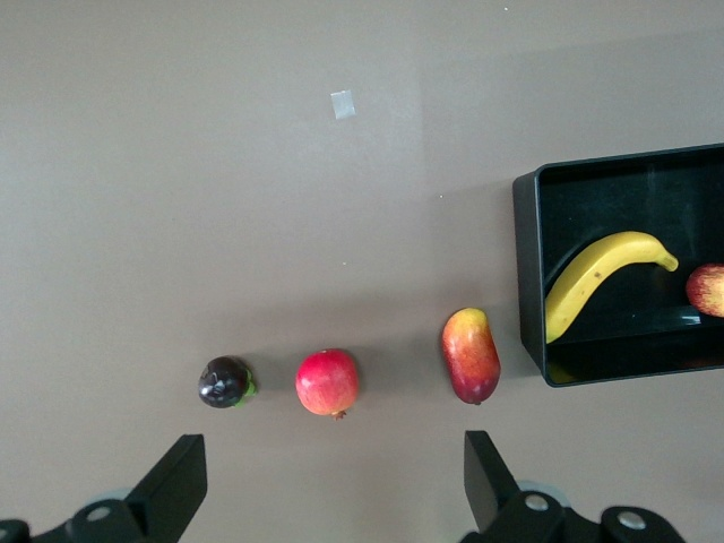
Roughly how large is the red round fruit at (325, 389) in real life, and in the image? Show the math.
Real size ≈ 8.1 cm
Edges: (319, 414), (336, 349)
Apparent size = √((336 - 319)² + (414 - 349)²) = 67 px
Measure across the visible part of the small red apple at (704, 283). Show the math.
Real size ≈ 5.9 cm
Edges: (704, 265), (704, 312)
Apparent size = 312 - 265 = 47 px
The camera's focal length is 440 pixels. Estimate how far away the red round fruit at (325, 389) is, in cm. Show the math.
Distance from the camera = focal length × real size / apparent size = 440 × 8.1 / 67 = 53.2 cm
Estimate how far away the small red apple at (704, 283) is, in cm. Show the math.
Distance from the camera = focal length × real size / apparent size = 440 × 5.9 / 47 = 55.2 cm
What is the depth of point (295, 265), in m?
0.555
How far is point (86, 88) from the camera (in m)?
0.518
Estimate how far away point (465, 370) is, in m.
0.530
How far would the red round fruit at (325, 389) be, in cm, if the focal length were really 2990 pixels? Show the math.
Distance from the camera = focal length × real size / apparent size = 2990 × 8.1 / 67 = 361.5 cm
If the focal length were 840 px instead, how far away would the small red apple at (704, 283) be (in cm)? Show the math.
Distance from the camera = focal length × real size / apparent size = 840 × 5.9 / 47 = 105.4 cm
